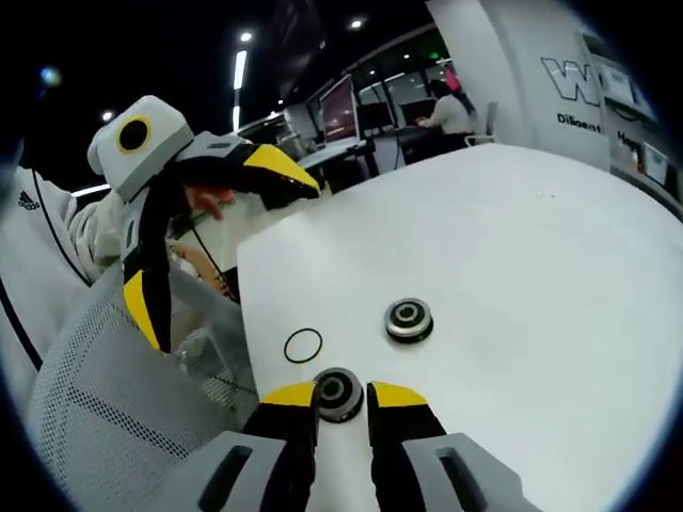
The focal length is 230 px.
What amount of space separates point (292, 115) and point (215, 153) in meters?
5.24

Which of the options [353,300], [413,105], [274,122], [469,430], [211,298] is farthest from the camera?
[274,122]

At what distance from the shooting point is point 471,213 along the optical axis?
0.33m

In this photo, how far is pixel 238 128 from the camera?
3747 millimetres

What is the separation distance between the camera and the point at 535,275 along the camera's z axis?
0.614 ft

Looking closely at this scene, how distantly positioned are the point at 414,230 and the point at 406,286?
12.6cm

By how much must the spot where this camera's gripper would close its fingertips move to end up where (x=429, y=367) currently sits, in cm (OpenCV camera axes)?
(6.4, 1.5, 3.5)

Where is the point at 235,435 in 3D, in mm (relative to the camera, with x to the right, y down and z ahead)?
(-35, 53, 52)

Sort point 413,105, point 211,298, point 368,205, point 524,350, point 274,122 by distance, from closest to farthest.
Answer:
point 524,350 → point 211,298 → point 368,205 → point 413,105 → point 274,122

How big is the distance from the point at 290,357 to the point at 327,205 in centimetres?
42.2

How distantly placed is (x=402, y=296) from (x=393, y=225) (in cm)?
16.8

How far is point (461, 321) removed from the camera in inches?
7.24

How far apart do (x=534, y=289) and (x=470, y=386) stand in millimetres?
131

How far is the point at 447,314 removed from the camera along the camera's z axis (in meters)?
0.20

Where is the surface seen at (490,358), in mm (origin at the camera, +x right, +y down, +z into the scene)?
(117, 70, 145)

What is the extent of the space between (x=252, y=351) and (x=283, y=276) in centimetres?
13.6

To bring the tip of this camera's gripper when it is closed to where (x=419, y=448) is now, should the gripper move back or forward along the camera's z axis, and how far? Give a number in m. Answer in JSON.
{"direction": "back", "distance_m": 0.078}

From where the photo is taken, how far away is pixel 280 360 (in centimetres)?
21.1

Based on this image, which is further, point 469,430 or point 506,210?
point 506,210

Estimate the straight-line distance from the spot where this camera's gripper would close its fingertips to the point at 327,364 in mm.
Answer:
74

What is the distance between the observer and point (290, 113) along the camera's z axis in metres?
3.98

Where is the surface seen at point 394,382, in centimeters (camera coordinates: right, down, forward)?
(3.9, 8.8, 16.1)

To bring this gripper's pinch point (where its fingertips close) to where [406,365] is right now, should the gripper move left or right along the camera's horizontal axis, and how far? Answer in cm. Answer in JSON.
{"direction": "right", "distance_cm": 4.6}

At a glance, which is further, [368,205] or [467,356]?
[368,205]

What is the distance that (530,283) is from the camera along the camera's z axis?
7.17 inches

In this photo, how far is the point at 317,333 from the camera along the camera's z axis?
22.6 cm
